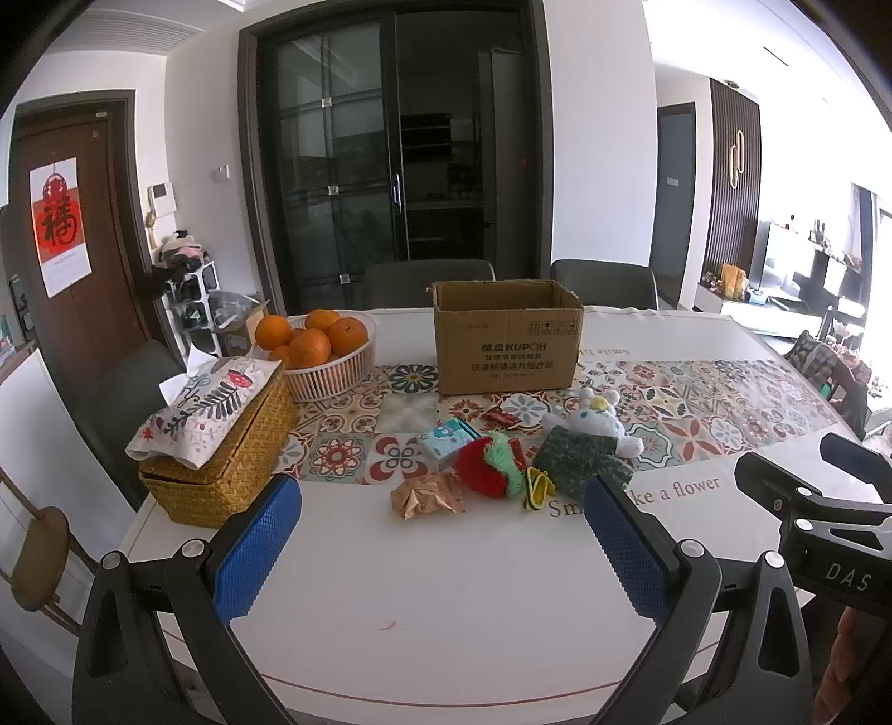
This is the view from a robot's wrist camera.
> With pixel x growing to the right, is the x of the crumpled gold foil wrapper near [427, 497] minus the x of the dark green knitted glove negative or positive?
Negative
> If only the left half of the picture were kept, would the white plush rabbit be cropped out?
Yes
